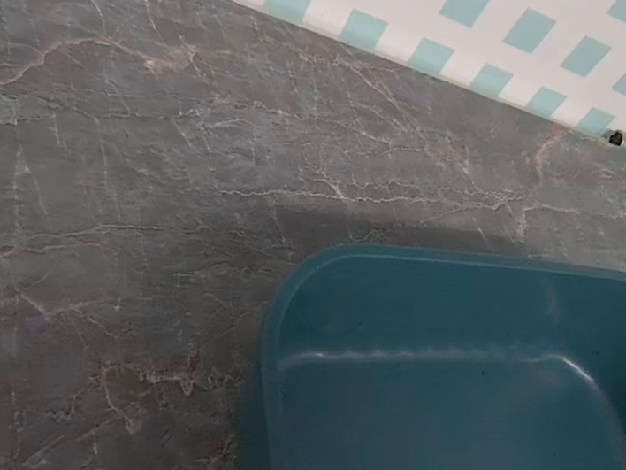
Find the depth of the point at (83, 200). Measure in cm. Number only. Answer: 26.4
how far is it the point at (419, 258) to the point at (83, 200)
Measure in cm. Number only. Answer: 14.7
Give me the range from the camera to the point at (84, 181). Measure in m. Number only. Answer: 0.269
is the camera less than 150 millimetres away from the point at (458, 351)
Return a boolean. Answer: false
